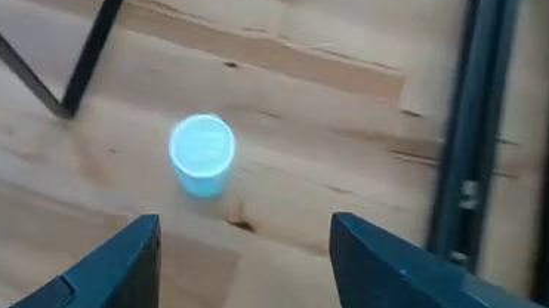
How far is the surface at (514,116) from where the picture was taken? -> Around 28.2 cm
Distance from camera to the surface at (135,51): does it exceed 70 cm? (Y/N) -> N
How much further from the camera does the surface at (398,98) appear to be than the surface at (181,301)? -> Around 4.6 cm
Tell me how far into the scene the surface at (497,271) sits, measured from the camera. -> Around 25.8 cm
Looking at this photo, what's the depth of the surface at (153,89)? -> Around 26.3 cm
Give me the depth of the surface at (117,64). -> Around 26.4 cm
Can you measure the surface at (398,98) to the surface at (117,64)? -> Around 16.0 cm
